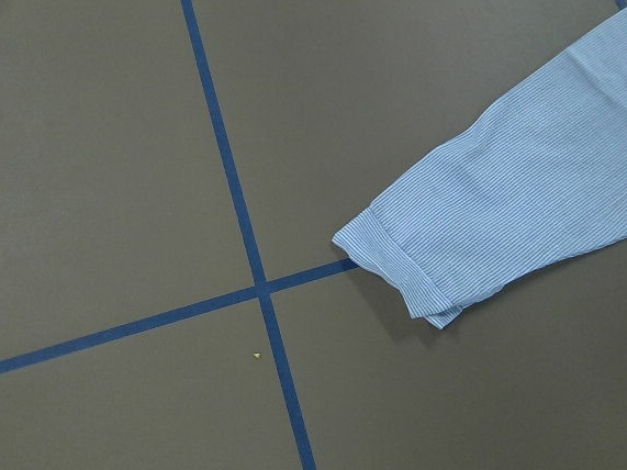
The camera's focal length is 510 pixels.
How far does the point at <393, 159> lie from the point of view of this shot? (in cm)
45.0
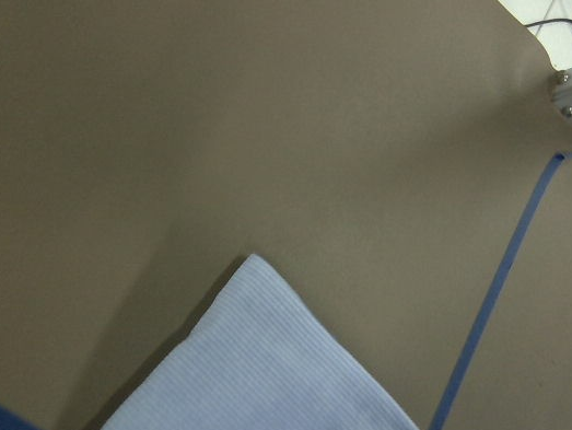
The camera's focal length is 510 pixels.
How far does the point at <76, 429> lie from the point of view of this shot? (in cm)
22.6
